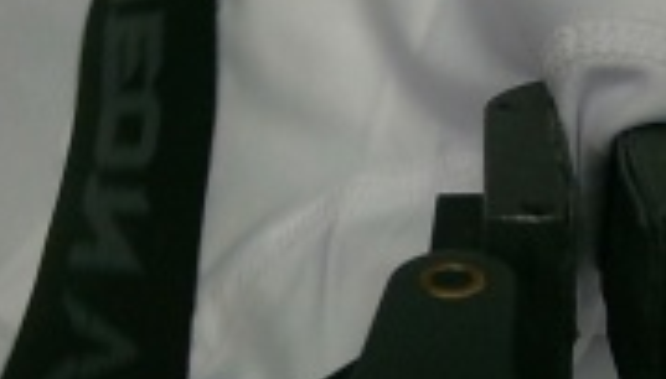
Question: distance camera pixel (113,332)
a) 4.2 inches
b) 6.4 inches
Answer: b)

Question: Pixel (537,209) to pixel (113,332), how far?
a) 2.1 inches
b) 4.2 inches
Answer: b)

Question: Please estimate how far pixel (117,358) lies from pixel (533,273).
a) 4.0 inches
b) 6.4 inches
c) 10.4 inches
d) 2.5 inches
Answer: a)

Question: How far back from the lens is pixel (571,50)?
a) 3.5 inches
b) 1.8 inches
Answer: a)

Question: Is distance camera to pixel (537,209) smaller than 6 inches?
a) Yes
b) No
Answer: a)

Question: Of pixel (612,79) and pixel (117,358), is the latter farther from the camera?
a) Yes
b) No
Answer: a)

